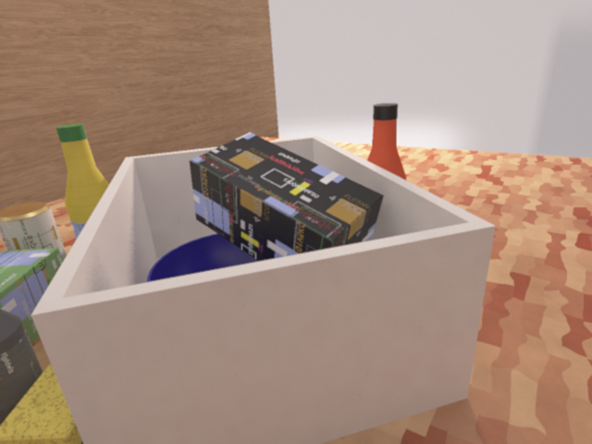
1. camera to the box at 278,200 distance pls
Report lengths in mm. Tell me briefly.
Somewhere near 362 millimetres.
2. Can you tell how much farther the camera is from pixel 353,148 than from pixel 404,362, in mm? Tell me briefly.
About 979 millimetres further away.
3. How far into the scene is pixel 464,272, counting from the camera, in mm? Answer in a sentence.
That's 283 millimetres.
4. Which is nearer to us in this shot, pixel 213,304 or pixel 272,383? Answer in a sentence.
The nearer one is pixel 213,304.
